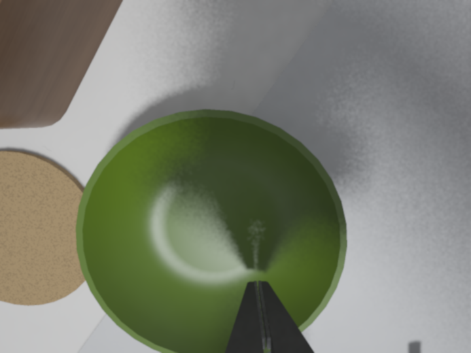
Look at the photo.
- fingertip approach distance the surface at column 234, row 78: 1.7 centimeters.
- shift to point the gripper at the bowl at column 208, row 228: Left: 2.5 centimeters / up: 2.5 centimeters.
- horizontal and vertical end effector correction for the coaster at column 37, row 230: Left: 11.6 centimeters / up: 2.3 centimeters.
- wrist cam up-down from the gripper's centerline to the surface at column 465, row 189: Up: 4.6 centimeters.
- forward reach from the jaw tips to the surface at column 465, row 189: 1.3 centimeters.
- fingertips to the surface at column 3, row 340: 15.7 centimeters.
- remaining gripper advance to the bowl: 1.1 centimeters.
